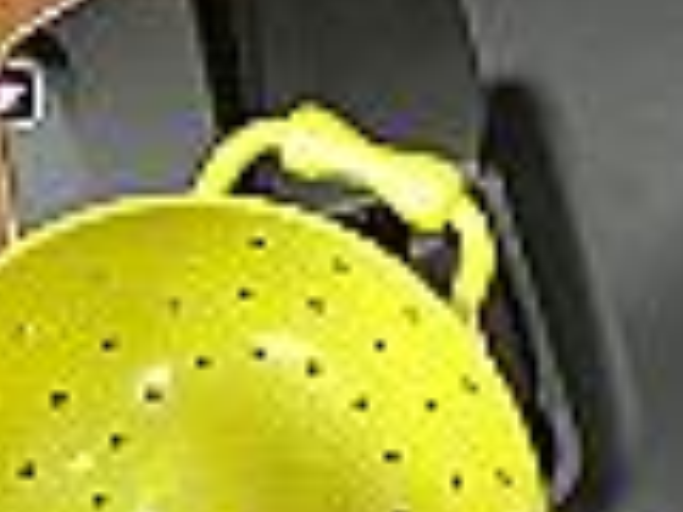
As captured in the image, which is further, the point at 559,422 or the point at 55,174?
the point at 55,174

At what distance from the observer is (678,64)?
1.199ft

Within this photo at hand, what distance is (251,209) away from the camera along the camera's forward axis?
0.475 ft

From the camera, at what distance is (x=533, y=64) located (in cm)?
40.1

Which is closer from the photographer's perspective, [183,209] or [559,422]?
[183,209]

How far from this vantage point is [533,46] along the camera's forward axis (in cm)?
40.1

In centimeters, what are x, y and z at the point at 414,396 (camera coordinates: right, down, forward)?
(1.5, 2.8, 15.5)

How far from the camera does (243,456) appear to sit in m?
0.167

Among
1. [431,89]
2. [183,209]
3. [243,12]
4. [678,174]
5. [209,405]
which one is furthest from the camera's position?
[243,12]

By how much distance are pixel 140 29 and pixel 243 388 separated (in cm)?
45.7

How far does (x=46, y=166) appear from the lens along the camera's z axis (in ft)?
2.041

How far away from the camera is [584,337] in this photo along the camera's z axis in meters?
0.370

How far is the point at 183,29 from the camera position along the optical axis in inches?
21.33

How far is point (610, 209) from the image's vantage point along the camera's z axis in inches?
14.98

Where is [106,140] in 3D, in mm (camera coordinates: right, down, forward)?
(-171, -86, 587)

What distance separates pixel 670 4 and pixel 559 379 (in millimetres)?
196

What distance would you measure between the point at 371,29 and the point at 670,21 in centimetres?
19.5

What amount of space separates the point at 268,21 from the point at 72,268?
0.432 m

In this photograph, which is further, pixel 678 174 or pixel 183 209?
pixel 678 174

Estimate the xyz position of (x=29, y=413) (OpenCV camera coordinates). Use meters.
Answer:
(-0.062, 0.031, 0.163)

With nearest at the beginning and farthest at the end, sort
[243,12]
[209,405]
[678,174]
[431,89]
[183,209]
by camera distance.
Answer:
[183,209]
[209,405]
[678,174]
[431,89]
[243,12]

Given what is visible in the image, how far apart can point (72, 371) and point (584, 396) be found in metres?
0.273

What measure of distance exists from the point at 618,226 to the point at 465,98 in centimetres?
12.7
